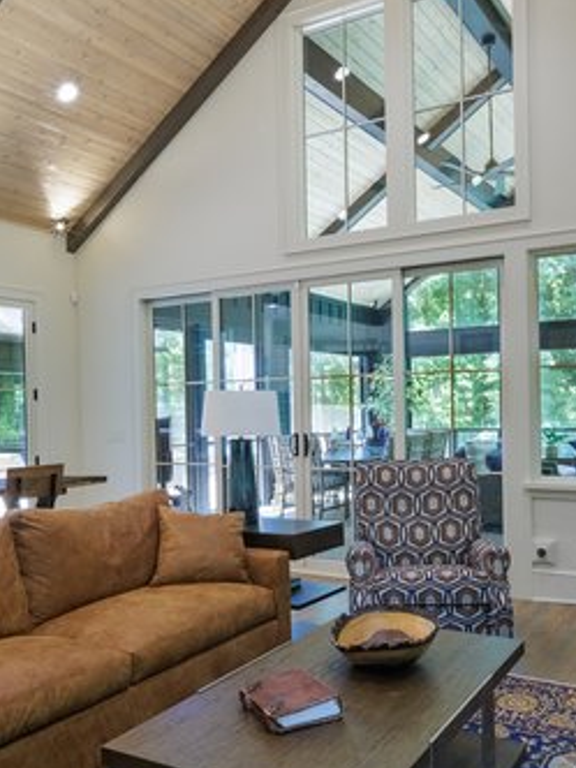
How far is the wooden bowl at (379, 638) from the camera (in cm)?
235.9
